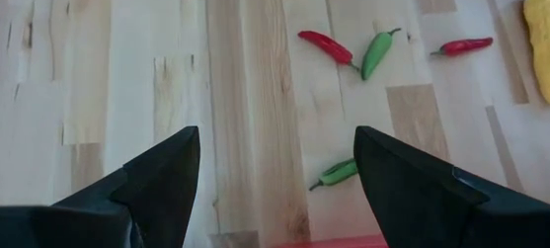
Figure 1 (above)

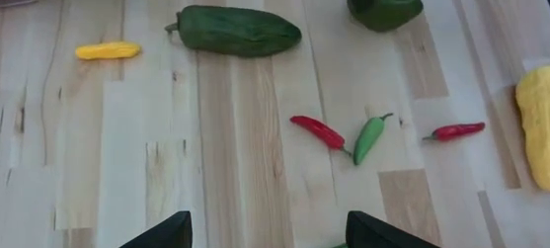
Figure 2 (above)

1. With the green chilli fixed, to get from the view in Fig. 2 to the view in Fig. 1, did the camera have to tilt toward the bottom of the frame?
yes
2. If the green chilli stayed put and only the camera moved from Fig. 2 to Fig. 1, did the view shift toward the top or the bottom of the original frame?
the bottom
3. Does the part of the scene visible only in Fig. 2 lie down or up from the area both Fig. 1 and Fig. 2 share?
up
